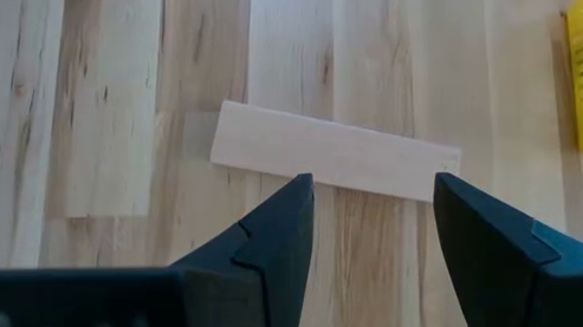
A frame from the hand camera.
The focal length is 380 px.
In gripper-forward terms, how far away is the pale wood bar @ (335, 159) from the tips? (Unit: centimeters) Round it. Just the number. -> 7
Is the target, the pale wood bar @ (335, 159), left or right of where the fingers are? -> left
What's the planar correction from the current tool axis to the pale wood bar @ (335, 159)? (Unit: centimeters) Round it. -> 1 to the left, then 3 down
